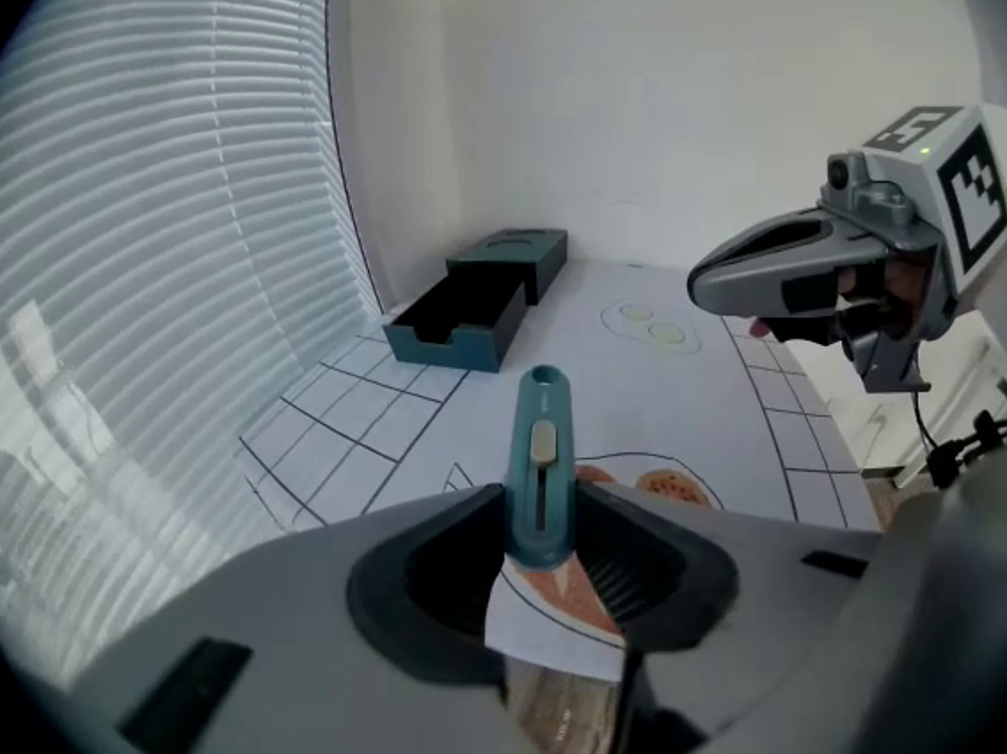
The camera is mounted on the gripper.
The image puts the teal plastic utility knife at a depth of 0.11m.
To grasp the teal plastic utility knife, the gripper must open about 0.03m.
